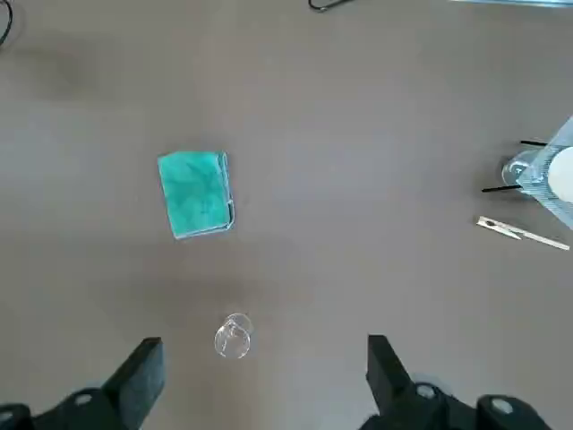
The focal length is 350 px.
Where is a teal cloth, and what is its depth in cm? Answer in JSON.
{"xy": [193, 176], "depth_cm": 61.1}
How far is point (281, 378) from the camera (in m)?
0.656
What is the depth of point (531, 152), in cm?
63.9
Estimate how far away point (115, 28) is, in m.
0.612
